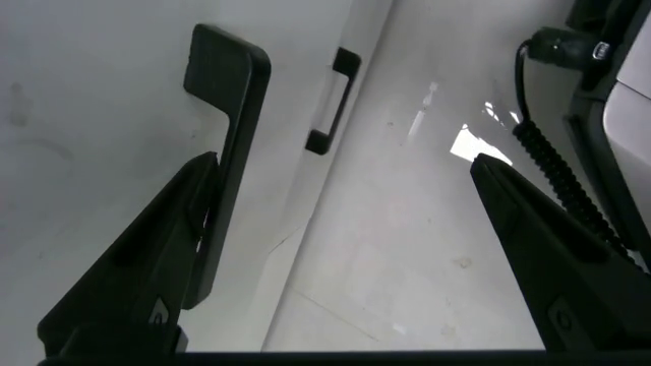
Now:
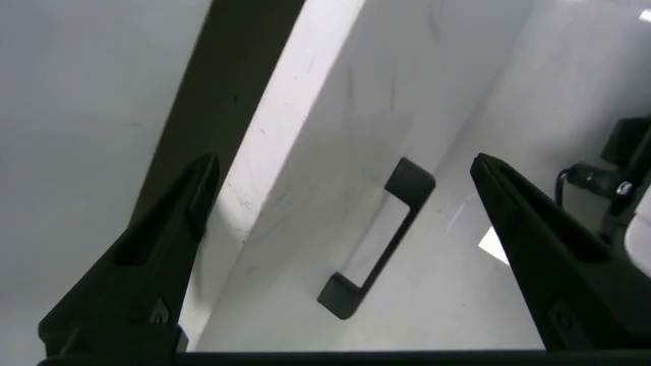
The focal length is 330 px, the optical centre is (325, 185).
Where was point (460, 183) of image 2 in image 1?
[411, 86]
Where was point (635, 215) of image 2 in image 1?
[616, 82]
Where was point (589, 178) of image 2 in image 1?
[555, 47]
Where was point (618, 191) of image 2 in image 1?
[594, 56]
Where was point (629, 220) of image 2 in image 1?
[607, 92]
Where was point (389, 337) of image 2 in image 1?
[362, 268]
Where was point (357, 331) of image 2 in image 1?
[329, 269]
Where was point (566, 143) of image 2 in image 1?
[526, 14]
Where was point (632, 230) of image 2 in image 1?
[611, 103]
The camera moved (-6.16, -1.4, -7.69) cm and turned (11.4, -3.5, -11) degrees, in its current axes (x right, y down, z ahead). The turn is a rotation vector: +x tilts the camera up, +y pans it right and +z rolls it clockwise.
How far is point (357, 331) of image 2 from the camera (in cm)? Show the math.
In image 1: (329, 269)
Lens distortion: small
Corrected for the turn = (329, 269) rotated by (-11.4, 3.5, 11) degrees = (326, 345)
Parallax in x = 326 - 357 = -31 px
Pixels from centre = 326 - 325 = 1 px
Depth = (focal length · move right - pixels from centre · move ahead) / parallax = (330 · (-6.16) - 1 · (-7.69)) / (-31) = (-2032.8 - (-7.69)) / (-31) = -2025.11 / (-31) = 65.3 cm
